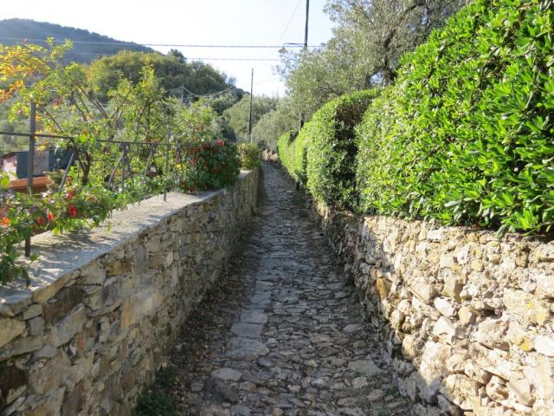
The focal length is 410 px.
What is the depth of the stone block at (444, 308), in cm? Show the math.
Edges: (435, 297), (455, 315)
Physical size: about 20.5 cm
Size in the image = sqrt((455 - 435)^2 + (315 - 297)^2) = 27 px
Distance from the camera = focal length * physical size / size in the image = 410 * 20.5 / 27 = 311.3 cm
